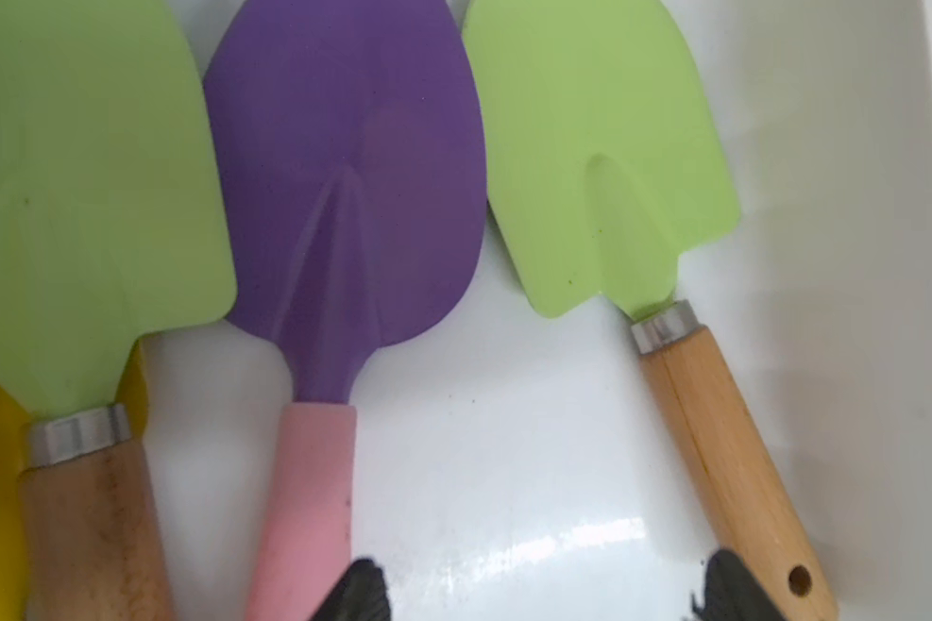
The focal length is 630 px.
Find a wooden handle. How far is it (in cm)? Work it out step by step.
Position in the image: (722, 449)
Endpoints: (705, 510), (779, 475)
Apparent size = √((779 - 705)² + (510 - 475)²) = 82 px
Real size ≈ 2.1 cm
Distance from the camera = focal length × real size / apparent size = 630 × 2.1 / 82 = 16.1 cm
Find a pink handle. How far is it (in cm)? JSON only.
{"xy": [307, 535], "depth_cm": 13.6}
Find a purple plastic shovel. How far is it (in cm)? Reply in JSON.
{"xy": [338, 83], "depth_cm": 14.8}
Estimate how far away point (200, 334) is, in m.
0.150
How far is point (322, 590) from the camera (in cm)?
13.4
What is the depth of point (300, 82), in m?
0.146
